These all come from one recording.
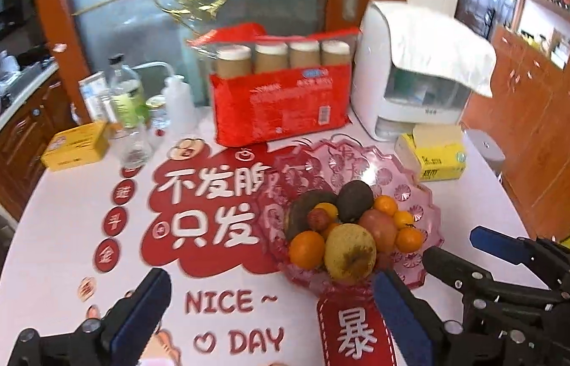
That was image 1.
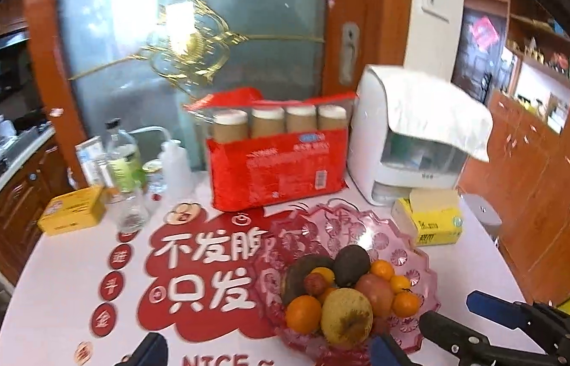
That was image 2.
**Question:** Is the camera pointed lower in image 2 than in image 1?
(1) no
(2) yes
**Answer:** 1

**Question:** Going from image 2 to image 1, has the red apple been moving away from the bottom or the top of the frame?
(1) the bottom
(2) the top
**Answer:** 1

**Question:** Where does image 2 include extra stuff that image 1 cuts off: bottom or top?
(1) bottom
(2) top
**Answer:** 2

